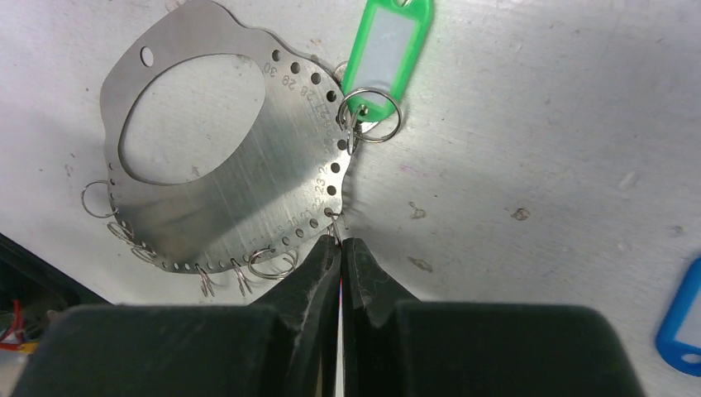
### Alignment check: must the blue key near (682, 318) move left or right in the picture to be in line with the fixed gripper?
left

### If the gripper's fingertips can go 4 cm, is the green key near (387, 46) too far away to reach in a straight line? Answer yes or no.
yes

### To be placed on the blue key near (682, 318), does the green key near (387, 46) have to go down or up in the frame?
down

